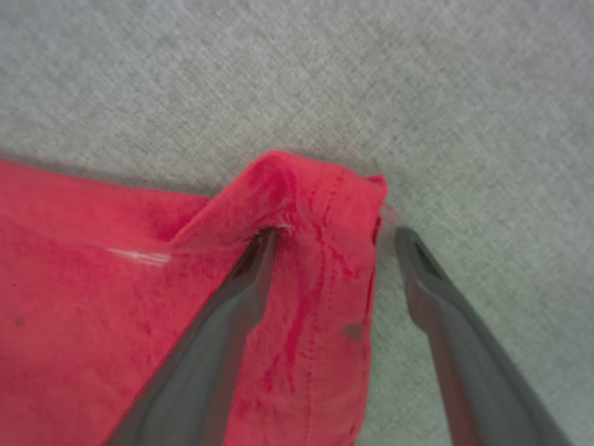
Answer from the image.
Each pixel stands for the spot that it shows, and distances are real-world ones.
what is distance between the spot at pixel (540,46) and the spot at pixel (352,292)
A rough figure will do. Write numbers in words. Ten centimetres
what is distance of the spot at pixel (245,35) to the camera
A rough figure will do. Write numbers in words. Eight centimetres
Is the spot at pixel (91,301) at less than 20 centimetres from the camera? Yes
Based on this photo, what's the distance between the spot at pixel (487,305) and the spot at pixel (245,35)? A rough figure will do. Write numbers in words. Twelve centimetres
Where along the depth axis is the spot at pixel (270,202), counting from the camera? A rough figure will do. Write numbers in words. Nine centimetres
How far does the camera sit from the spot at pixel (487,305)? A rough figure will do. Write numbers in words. Ten centimetres
